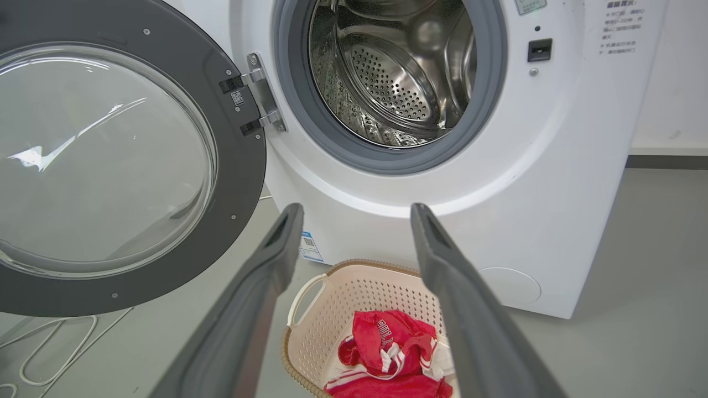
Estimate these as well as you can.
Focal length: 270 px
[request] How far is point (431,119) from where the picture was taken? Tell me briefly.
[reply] Around 77.9 cm.
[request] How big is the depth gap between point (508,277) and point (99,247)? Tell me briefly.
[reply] Around 9.7 cm deeper.
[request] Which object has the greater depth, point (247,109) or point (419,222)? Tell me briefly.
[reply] Point (247,109) is more distant.
